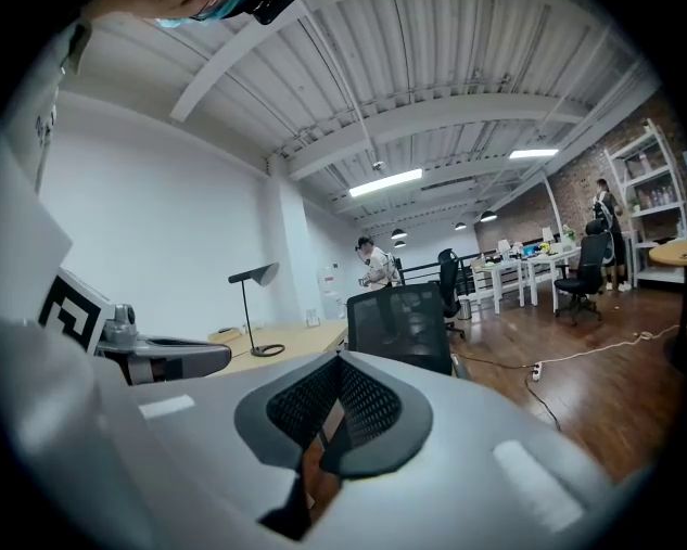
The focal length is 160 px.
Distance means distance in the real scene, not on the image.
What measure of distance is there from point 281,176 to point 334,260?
2.001 meters

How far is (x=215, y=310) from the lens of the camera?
1161mm

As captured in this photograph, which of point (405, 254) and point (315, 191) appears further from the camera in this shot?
point (405, 254)

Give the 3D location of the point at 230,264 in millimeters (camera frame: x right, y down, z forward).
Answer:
(-1069, -98, 1373)

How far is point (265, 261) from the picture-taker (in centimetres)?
179.8

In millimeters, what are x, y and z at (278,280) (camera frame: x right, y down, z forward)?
(-779, 67, 1884)

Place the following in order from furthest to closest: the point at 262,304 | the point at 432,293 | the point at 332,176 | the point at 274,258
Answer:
the point at 332,176 > the point at 274,258 > the point at 262,304 > the point at 432,293

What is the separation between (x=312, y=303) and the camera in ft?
6.781

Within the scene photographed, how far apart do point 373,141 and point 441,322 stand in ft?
6.870

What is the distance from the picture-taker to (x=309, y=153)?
1846 mm

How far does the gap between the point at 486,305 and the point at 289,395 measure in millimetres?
3668

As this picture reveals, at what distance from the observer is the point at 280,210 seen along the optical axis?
6.032 feet

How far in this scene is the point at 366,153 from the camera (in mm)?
2294

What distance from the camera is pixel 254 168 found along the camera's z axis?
1.619 meters

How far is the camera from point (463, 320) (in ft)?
7.326

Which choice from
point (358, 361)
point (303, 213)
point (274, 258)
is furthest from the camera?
point (303, 213)

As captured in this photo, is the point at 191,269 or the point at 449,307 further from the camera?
the point at 449,307

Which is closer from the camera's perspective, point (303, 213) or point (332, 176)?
point (303, 213)

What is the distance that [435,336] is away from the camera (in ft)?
2.142

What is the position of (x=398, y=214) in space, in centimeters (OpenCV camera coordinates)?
(163.6, -178.9, 452.8)

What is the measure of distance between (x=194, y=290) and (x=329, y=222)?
3051mm

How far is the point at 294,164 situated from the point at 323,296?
2.001m

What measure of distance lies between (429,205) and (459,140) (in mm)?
2265
